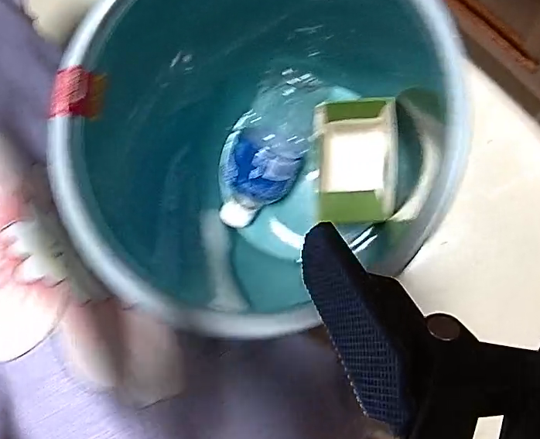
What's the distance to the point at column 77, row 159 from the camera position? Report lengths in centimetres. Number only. 26.3
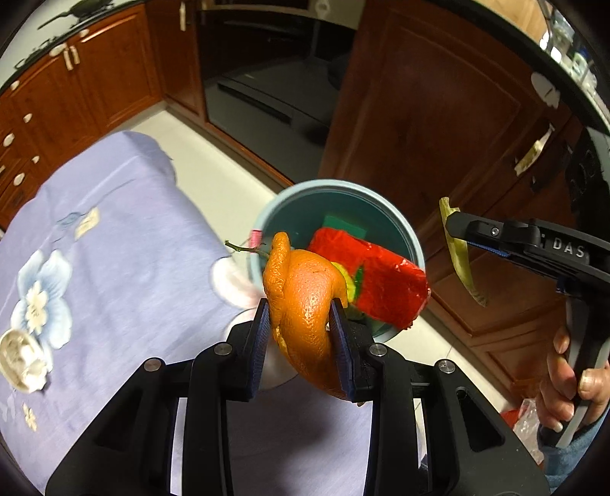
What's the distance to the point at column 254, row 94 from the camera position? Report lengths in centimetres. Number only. 56.3
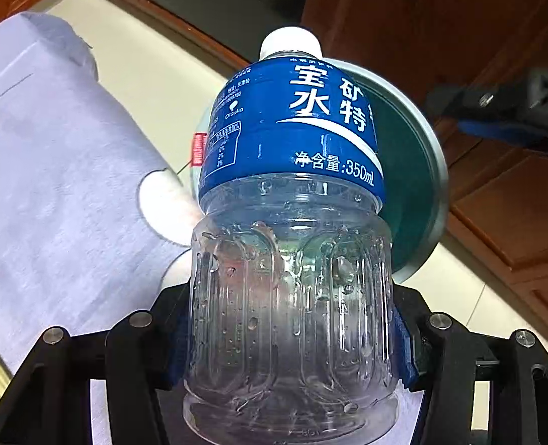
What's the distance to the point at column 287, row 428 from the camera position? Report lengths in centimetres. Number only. 6.9
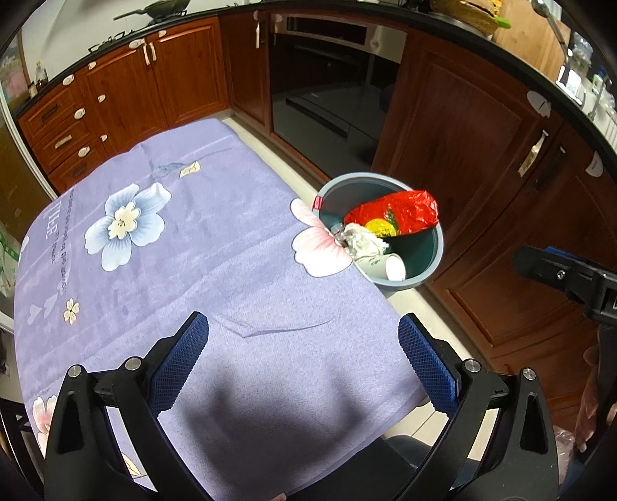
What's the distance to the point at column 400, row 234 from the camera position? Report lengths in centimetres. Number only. 40.7
